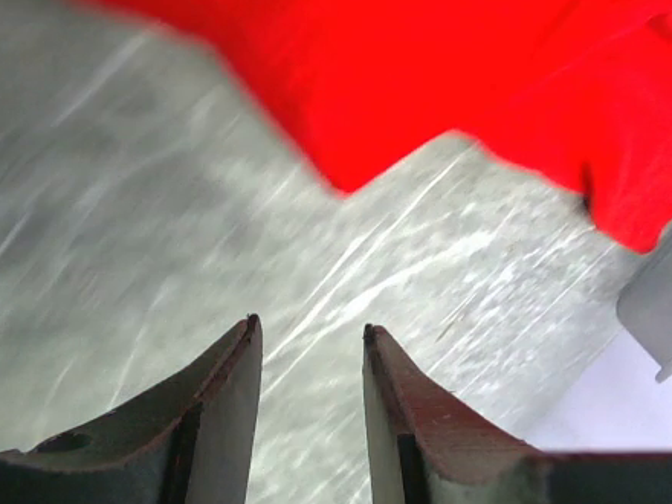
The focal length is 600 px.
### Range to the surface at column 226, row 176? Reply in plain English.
The depth is 0.171 metres.

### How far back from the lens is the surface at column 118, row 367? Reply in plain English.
That's 0.194 metres.

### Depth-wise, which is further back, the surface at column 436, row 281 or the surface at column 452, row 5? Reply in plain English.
Looks like the surface at column 436, row 281.

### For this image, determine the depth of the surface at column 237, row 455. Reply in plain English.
The camera is 0.119 metres from the surface at column 237, row 455.

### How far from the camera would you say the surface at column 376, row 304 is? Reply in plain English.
I'd estimate 0.286 metres.

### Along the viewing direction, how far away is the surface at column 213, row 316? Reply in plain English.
Its depth is about 0.210 metres.

